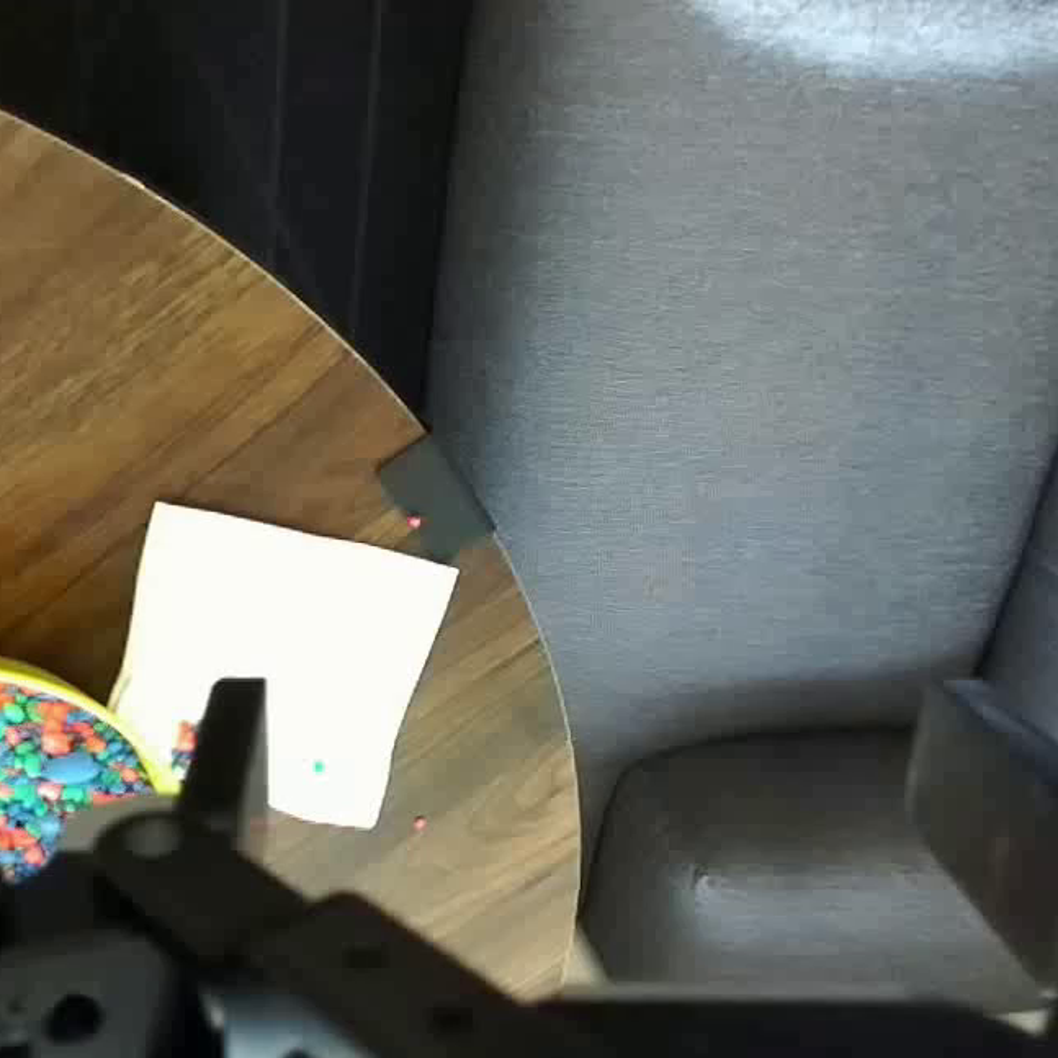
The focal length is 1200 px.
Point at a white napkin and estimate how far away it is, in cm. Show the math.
Pixel: (285, 607)
Edge pixels: (131, 631), (409, 700)
Size in pixels = √((409 - 131)² + (700 - 631)²) = 286 px
Actual size ≈ 11.7 cm
Distance from the camera = focal length · actual size / size in pixels = 1200 · 11.7 / 286 = 49.1 cm
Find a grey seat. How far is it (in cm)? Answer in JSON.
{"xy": [882, 247], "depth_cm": 110.2}
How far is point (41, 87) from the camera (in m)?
1.25
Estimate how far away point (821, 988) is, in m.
1.31
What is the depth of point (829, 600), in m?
1.29
